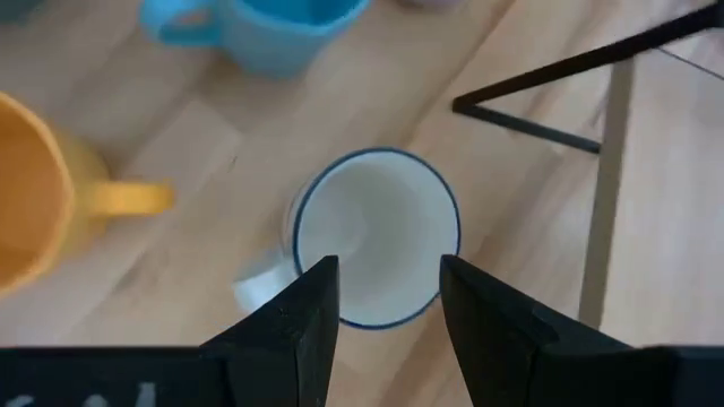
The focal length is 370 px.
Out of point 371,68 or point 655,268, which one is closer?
point 655,268

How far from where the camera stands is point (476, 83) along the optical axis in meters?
0.318

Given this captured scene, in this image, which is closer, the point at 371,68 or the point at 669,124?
the point at 669,124

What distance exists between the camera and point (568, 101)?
35.6 centimetres

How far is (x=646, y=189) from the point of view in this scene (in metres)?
0.180

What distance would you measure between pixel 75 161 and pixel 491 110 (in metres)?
0.297

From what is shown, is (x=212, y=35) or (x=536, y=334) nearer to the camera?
(x=536, y=334)

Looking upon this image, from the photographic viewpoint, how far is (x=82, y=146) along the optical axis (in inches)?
6.97

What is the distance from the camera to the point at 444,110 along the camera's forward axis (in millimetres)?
307

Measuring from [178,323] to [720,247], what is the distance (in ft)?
1.072

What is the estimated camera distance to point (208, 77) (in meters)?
0.242

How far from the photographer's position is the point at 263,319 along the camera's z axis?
0.217 ft

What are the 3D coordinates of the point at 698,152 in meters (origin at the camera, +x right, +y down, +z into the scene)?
(0.181, -0.029, 0.193)

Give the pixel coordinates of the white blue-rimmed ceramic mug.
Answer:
(377,237)

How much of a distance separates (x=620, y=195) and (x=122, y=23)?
11.64 inches

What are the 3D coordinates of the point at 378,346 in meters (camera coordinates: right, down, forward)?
(0.016, 0.112, 0.292)

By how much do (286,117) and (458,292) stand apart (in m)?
0.206

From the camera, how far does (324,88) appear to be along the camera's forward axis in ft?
0.887
